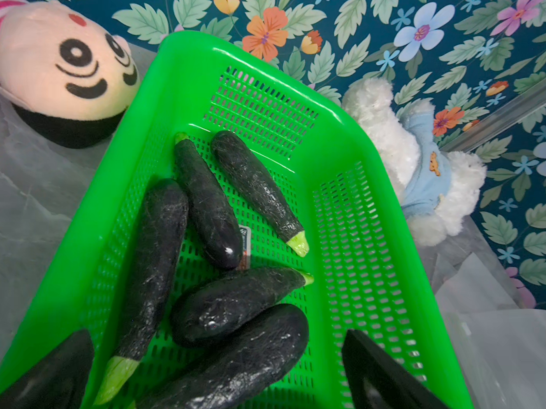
closer one? the eggplants at (225, 367) / the surface at (438, 163)
Answer:
eggplants at (225, 367)
Can you tell me whether the surface at (395, 99) or the surface at (179, 202) is closer to the camera?
Answer:
surface at (179, 202)
What is the Euclidean distance between the surface at (113, 43) and the eggplants at (225, 367)? In cm, please.
Answer:
25.6
How far off is the surface at (113, 43) from whoever took this picture? In cm, please.
Answer:
20.0
Give an estimate of the distance between the surface at (205, 26) and the surface at (179, 202). In cm, please.
Answer:
30.2
Tell me how far into the scene the surface at (253, 380) sits, measured from the camera. In cm, please.
Answer:
17.7
How far is the surface at (205, 26) from me, looking through this camera? In cm, please.
Answer:
37.5
